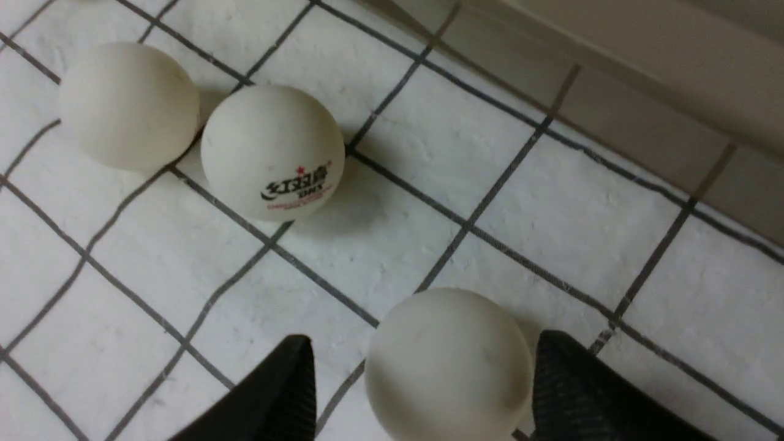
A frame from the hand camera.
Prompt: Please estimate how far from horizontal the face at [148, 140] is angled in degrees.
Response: 72°.

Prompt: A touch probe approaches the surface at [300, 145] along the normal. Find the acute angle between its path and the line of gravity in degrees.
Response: 38°.

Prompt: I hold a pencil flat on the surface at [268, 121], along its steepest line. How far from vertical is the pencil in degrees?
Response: 75°.

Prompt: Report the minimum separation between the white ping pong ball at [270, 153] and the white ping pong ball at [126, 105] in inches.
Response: 0.9 inches.

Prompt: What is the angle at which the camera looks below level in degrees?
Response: 68°.

